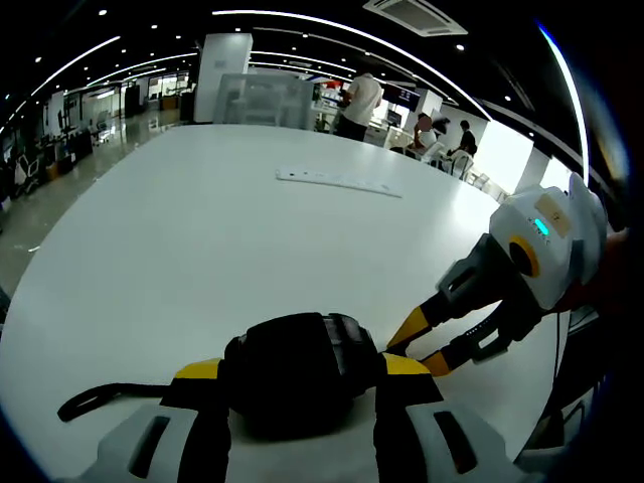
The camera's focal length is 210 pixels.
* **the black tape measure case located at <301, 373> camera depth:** 79 millimetres.
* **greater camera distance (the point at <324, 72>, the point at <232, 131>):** The point at <324, 72>.
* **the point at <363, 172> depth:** 530 millimetres.
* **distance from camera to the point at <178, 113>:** 3535 millimetres.
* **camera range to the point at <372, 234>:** 309 millimetres.
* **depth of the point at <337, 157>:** 579 millimetres.
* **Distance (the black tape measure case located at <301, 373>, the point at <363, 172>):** 543 millimetres.
